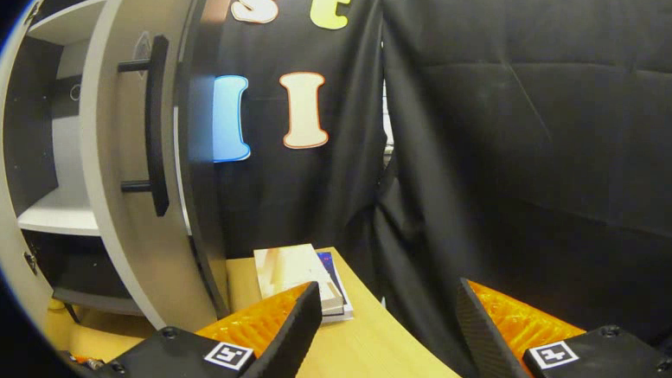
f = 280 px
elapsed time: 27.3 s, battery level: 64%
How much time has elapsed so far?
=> The elapsed time is 27.3 seconds.
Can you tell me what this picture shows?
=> An open gripper with orange fingers faces a light wooden table holding a small stack of books or booklets, with an open cabinet on the left and black curtains behind decorated with colourful letter shapes.
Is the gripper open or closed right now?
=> It is open.
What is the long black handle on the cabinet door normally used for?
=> It is normally used for pulling the door open or pushing it shut.
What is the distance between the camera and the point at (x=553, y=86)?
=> Close to 43.1 cm.
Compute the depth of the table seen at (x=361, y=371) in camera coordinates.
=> 45.8 cm from the camera.
